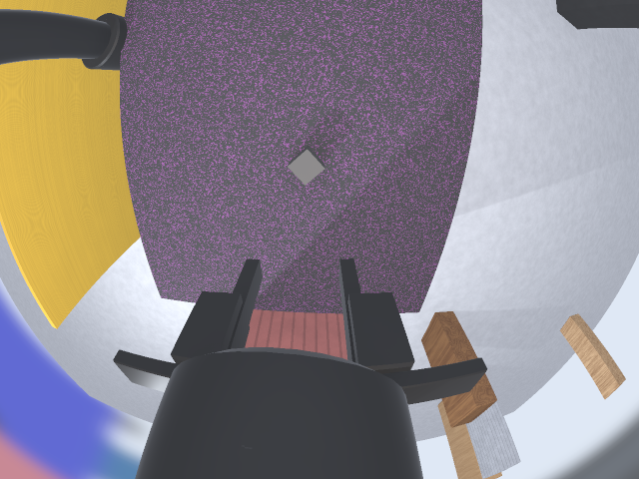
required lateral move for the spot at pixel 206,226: Left.
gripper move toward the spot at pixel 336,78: Right: 3 centimetres, up: 12 centimetres and forward: 21 centimetres.
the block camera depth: 28 centimetres.
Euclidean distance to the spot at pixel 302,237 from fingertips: 23 centimetres.
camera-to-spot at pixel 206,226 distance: 34 centimetres.
